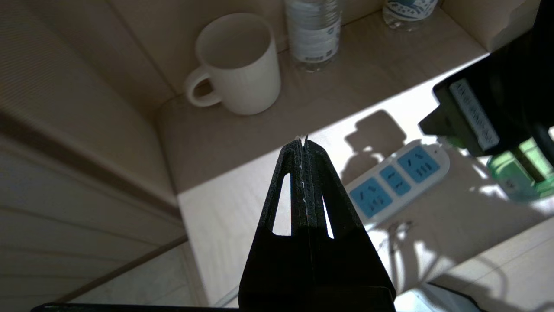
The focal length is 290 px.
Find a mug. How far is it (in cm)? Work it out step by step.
Pixel: (235, 41)
Endpoints: (196, 54), (278, 70)
Size in pixels = sqrt((278 - 196)**2 + (70 - 54)**2) = 84 px
Actual size ~ 11.3 cm
Distance = focal length * actual size / size in pixels = 290 * 11.3 / 84 = 39.0 cm
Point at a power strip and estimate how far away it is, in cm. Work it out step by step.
Pixel: (408, 172)
Endpoints: (384, 159), (412, 200)
Size in pixels = sqrt((412 - 384)**2 + (200 - 159)**2) = 50 px
Actual size ~ 5.7 cm
Distance = focal length * actual size / size in pixels = 290 * 5.7 / 50 = 33.1 cm
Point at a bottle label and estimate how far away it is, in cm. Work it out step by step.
Pixel: (314, 43)
Endpoints: (290, 48), (339, 38)
Size in pixels = sqrt((339 - 290)**2 + (48 - 38)**2) = 50 px
Actual size ~ 7.4 cm
Distance = focal length * actual size / size in pixels = 290 * 7.4 / 50 = 42.9 cm
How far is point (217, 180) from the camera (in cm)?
41.2
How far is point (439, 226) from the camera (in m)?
0.34
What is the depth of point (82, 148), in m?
0.26
